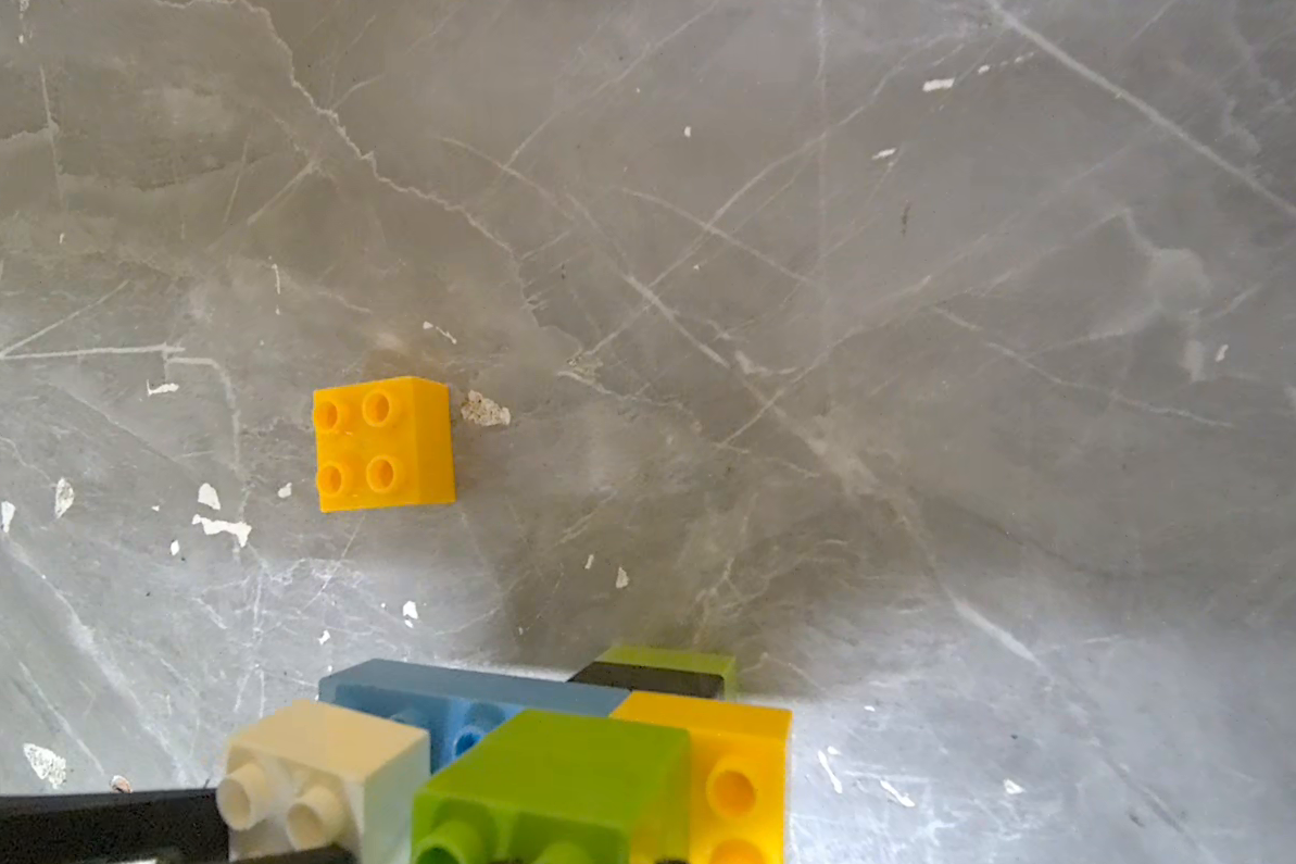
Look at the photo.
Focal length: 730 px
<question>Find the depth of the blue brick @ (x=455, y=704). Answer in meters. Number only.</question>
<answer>0.133</answer>
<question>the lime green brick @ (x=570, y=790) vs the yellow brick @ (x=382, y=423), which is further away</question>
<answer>yellow brick</answer>
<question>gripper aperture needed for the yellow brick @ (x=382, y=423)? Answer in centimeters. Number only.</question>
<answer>3.3</answer>
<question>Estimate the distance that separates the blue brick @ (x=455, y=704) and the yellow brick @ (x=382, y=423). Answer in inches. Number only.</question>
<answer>2.9</answer>
